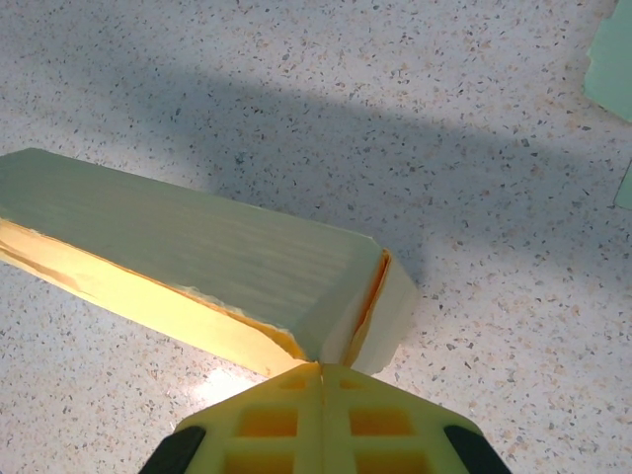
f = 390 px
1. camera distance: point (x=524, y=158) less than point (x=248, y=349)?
No
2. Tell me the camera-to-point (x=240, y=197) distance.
About 249 mm
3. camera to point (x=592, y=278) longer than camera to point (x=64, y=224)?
Yes
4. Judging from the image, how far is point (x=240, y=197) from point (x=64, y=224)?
About 133 mm
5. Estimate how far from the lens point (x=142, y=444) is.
About 251 mm
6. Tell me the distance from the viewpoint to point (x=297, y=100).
About 244 mm
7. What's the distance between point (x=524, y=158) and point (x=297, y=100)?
About 136 mm
